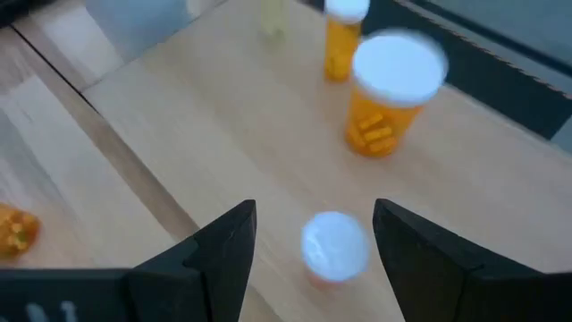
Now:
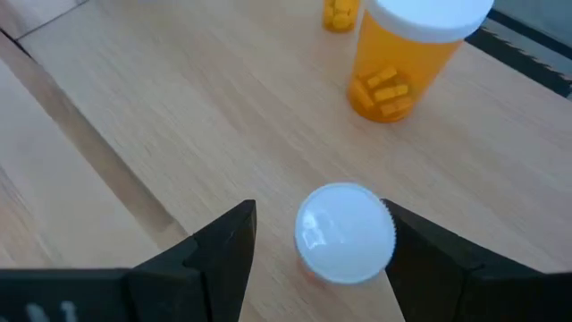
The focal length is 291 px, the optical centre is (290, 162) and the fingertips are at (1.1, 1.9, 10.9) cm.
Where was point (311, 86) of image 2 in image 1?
[314, 126]
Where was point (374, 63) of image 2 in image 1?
[363, 110]
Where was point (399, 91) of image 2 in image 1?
[385, 132]
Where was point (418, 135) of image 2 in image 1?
[401, 168]
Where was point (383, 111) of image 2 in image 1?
[372, 149]
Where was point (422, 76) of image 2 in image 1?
[399, 123]
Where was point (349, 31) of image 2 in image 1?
[345, 81]
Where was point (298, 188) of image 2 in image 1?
[302, 211]
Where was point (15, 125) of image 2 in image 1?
[69, 155]
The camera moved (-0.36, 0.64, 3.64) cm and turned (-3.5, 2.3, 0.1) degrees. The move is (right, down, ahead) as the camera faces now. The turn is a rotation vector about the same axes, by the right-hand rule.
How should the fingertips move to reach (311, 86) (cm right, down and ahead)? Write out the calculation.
Same point in image 1: (314, 126)
Lens distortion: small
Corrected for the turn = (314, 126) rotated by (3.5, -2.3, -0.1) degrees = (302, 108)
Disparity in y = 108 - 86 = 22 px
Pixels from centre = 108 - 162 = -54 px
Depth = (focal length * move down - pixels from centre * move ahead) / disparity = (291 * 0.64 - (-54) * 3.64) / 22 = (186.24 - (-196.56)) / 22 = 382.8 / 22 = 17.4 cm
Right of the camera = (x - centre x) * depth / focal length = (311 - 290) * 17.4 / 291 = 1.3 cm
Down from the camera = (y - centre y) * depth / focal length = (86 - 162) * 17.4 / 291 = -4.5 cm
Offset = (right, down, depth) - fingertips = (1.3, -4.5, 17.4) - (1.1, 1.9, 10.9) = (0.2, -6.4, 6.5) cm
Between the fingers? no
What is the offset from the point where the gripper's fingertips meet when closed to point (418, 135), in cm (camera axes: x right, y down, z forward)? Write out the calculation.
Same point in image 1: (401, 168)
Lens distortion: small
Corrected for the turn = (401, 168) rotated by (3.5, -2.3, -0.1) degrees = (388, 150)
Disparity in x = 388 - 418 = -30 px
Pixels from centre = 388 - 290 = 98 px
Depth = (focal length * move right - pixels from centre * move ahead) / disparity = (291 * (-0.36) - 98 * 3.64) / (-30) = (-104.76 - 356.72) / (-30) = -461.48 / (-30) = 15.4 cm
Right of the camera = (x - centre x) * depth / focal length = (418 - 290) * 15.4 / 291 = 6.8 cm
Down from the camera = (y - centre y) * depth / focal length = (135 - 162) * 15.4 / 291 = -1.4 cm
Offset = (right, down, depth) - fingertips = (6.8, -1.4, 15.4) - (1.1, 1.9, 10.9) = (5.7, -3.3, 4.5) cm
Between the fingers? no
